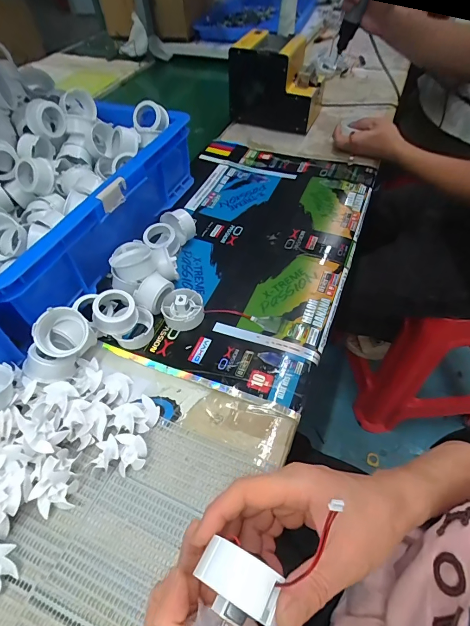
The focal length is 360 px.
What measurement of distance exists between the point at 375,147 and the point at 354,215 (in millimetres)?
182

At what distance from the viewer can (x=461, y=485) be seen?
257mm

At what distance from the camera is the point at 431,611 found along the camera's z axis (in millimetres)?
208

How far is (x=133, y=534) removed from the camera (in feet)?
1.062

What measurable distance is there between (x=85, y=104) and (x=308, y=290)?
19.35 inches

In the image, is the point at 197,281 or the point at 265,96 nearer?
the point at 197,281

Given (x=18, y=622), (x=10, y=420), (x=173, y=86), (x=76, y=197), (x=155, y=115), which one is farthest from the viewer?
(x=173, y=86)

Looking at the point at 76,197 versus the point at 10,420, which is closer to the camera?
the point at 10,420

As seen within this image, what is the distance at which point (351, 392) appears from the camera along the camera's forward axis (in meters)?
1.104

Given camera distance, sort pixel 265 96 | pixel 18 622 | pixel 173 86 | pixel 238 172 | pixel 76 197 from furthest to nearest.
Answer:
pixel 173 86 → pixel 265 96 → pixel 238 172 → pixel 76 197 → pixel 18 622

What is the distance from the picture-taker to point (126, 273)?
1.452ft

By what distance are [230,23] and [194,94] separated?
237mm

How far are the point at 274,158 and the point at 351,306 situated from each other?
34.2cm

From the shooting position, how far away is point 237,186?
661 millimetres

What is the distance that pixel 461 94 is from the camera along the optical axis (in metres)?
0.963

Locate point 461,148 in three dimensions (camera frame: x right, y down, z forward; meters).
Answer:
(0.700, -0.508, 1.101)

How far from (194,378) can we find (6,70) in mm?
535

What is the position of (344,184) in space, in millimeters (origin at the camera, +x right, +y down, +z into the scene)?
(197, -233, 641)

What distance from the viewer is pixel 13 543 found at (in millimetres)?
313

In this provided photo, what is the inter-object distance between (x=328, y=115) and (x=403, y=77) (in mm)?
319

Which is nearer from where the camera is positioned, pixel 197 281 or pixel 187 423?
pixel 187 423

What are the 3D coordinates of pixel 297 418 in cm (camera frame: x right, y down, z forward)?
(6.8, 11.4, 38.4)

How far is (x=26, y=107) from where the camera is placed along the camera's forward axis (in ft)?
1.745
